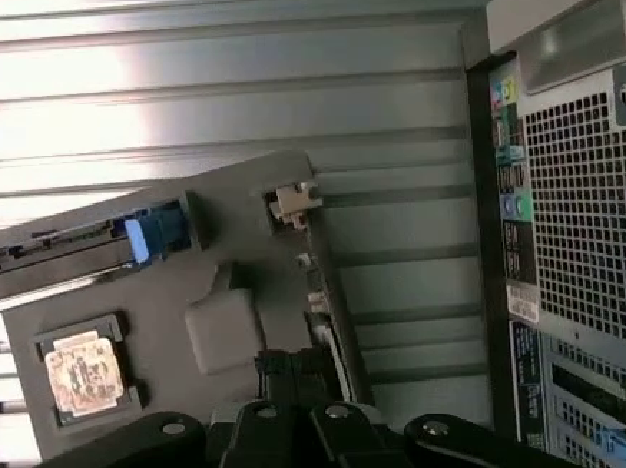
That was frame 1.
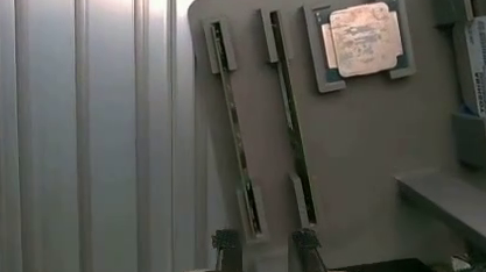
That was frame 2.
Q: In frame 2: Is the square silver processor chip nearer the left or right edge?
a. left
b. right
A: b. right
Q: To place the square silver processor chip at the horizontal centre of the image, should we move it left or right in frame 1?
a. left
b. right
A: b. right
